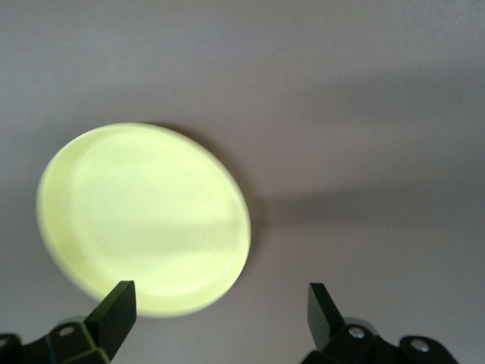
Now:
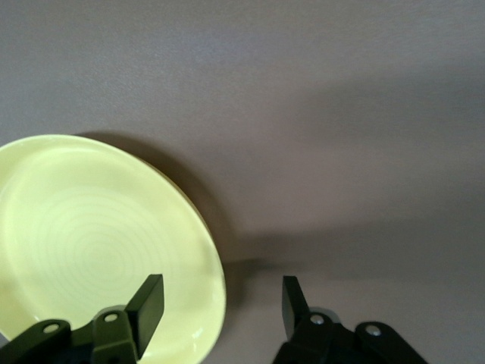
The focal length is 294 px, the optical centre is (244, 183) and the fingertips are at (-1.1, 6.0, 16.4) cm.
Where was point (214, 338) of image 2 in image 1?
[240, 272]
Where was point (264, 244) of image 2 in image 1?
[279, 203]
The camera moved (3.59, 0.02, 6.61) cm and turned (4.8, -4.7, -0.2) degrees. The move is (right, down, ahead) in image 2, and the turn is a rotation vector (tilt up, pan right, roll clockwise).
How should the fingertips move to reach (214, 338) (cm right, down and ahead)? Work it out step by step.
Same point in image 1: (240, 272)
Lens distortion: small
Corrected for the turn = (240, 272) rotated by (-4.8, 4.7, 0.2) degrees = (264, 300)
Shift in x = 264 - 214 = 50 px
Pixels from centre = 264 - 244 = 20 px
Depth = (focal length · move right - pixels from centre · move ahead) / shift = (294 · 3.59 - 20 · 6.61) / 50 = (1055.46 - 132.2) / 50 = 923.26 / 50 = 18.5 cm
Right of the camera = (x - centre x) · depth / focal length = (214 - 244) · 18.5 / 294 = -1.9 cm
Down from the camera = (y - centre y) · depth / focal length = (338 - 183) · 18.5 / 294 = 9.8 cm
Offset = (right, down, depth) - fingertips = (-1.9, 9.8, 18.5) - (-1.1, 6.0, 16.4) = (-0.8, 3.8, 2.1) cm
Would closing now pinch that exact spot? no
